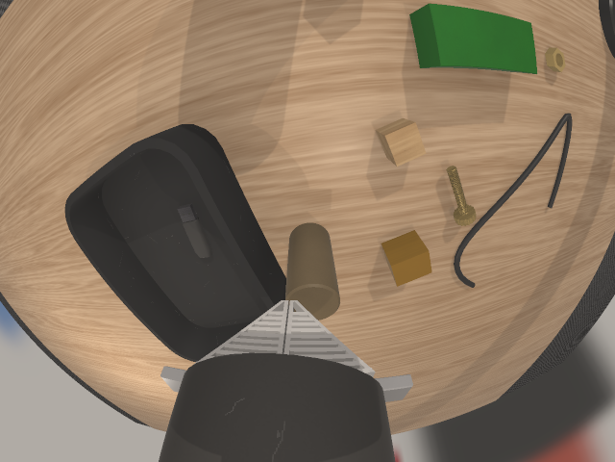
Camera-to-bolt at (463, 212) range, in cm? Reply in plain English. Measured from the camera, the bolt at (463, 212) is 17.2 cm away.
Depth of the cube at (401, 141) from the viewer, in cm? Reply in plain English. Along the camera's viewing axis, the cube at (401, 141) is 13.7 cm out.
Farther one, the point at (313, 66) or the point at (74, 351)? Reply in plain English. Between the point at (313, 66) and the point at (74, 351), the one lying at greater depth is the point at (74, 351).
